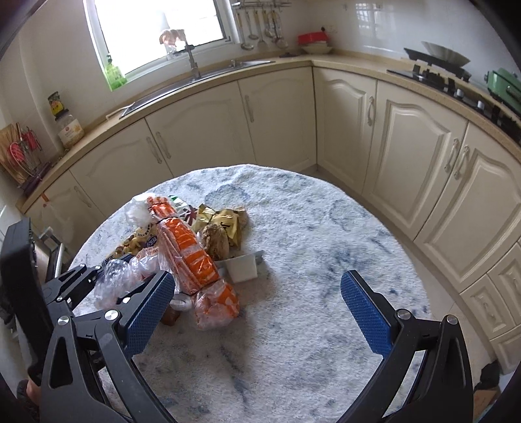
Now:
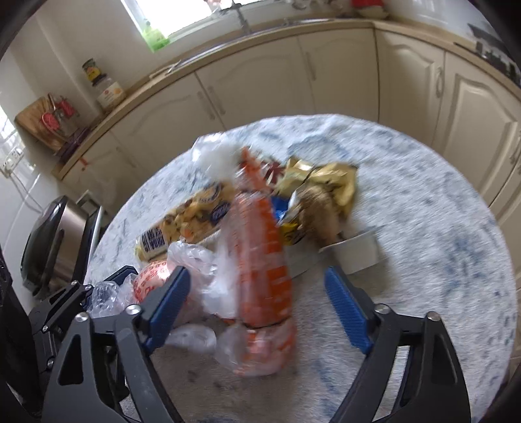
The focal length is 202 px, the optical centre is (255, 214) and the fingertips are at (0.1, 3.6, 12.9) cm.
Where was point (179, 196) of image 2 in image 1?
[127, 235]
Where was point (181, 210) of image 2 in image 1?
[127, 243]
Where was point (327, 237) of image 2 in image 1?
[223, 256]
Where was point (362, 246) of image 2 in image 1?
[245, 263]
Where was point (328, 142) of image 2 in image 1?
[235, 189]
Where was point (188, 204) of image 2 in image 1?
[131, 238]
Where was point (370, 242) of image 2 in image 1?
[253, 261]
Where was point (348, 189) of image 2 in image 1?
[234, 228]
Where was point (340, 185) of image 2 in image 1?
[229, 225]
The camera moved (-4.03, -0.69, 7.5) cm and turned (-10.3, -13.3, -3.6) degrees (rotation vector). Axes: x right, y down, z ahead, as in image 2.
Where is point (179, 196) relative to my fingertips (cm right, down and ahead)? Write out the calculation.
Match in image 1: (127, 235)
Lens distortion: too large to triangulate
Estimated depth ≈ 24.6 cm
Right of the camera ≈ -9.8 cm
Down from the camera ≈ -2.3 cm
Offset = (right, down, depth) - fingertips = (-9.8, -2.3, 24.6) - (0.1, 3.6, 12.9) = (-9.9, -5.9, 11.7) cm
If I closed now, would that point be between the fingertips? no
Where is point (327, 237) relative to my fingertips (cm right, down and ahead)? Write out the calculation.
Match in image 1: (223, 256)
Lens distortion: too large to triangulate
Estimated depth ≈ 13.6 cm
Right of the camera ≈ 5.1 cm
Down from the camera ≈ 1.7 cm
Offset = (right, down, depth) - fingertips = (5.1, 1.7, 13.6) - (0.1, 3.6, 12.9) = (5.0, -1.9, 0.7) cm
If I closed now, would that point be between the fingertips? maybe
